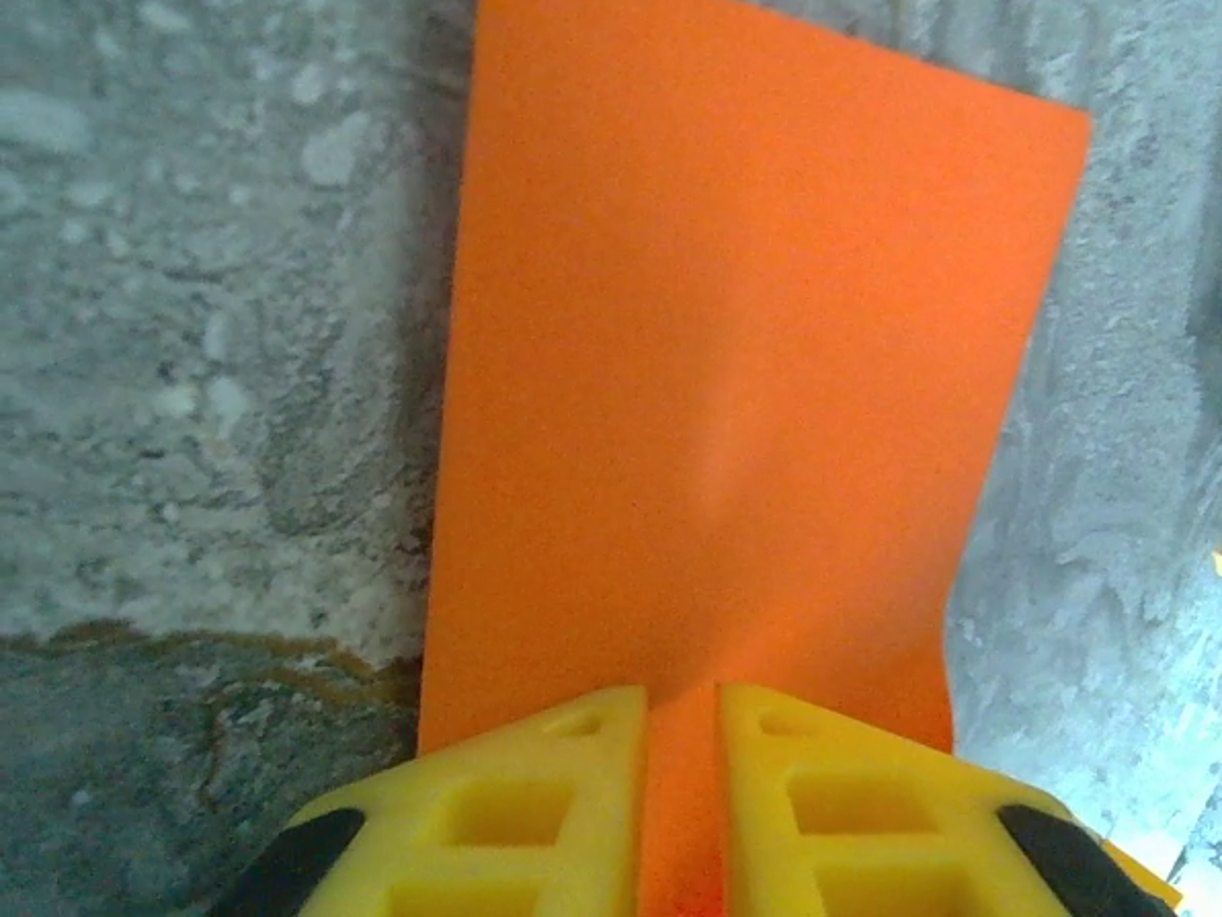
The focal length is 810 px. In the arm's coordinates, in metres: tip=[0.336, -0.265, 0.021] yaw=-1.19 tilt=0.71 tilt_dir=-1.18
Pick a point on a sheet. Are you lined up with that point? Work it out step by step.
Sheet: at (737, 343)
Spot straight below the gripper: (662, 715)
Gap right in the picture ≈ 0.009 m
Gap up in the picture ≈ 0.044 m
Picture right, in the arm's axes = (cos(yaw), sin(yaw)) = (cos(-1.19), sin(-1.19)) = (0.372, -0.928)
Picture up, in the arm's axes = (-sin(yaw), cos(yaw)) = (0.928, 0.372)
Move = gap right × picture right + gap up × picture up = 0.009 × (0.372, -0.928) + 0.044 × (0.928, 0.372) = (0.044, 0.008) m
Target = tip + move = (0.336, -0.265) + (0.044, 0.008) = (0.380, -0.257) m
Length of the move = √(0.044² + 0.008²) = 0.045 m
Lined up (within 0.02 m)? 0.045 ≥ 0.02, so no
